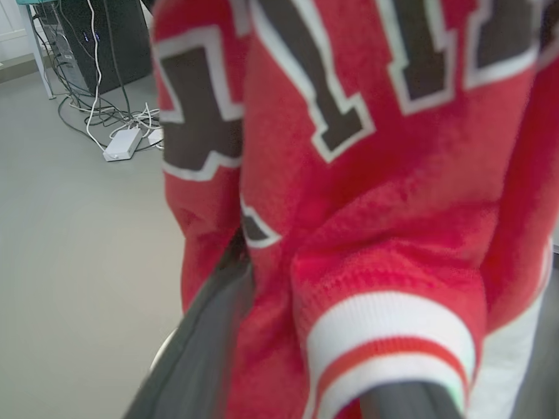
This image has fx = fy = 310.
The point at (87, 39) appears at a camera distance of 1538 mm.
The z-distance from the camera to the point at (168, 261) is 743 mm.
Comparing the point at (92, 361) and the point at (140, 241), the more distant object is the point at (140, 241).
From where the picture was taken, the point at (12, 213) is about 947 mm away.
The point at (28, 312) is at a depth of 665 mm.
Measured from the camera, the point at (106, 341) is 598 mm away.
From the point at (12, 213) to the point at (28, 312) it is 445 mm.
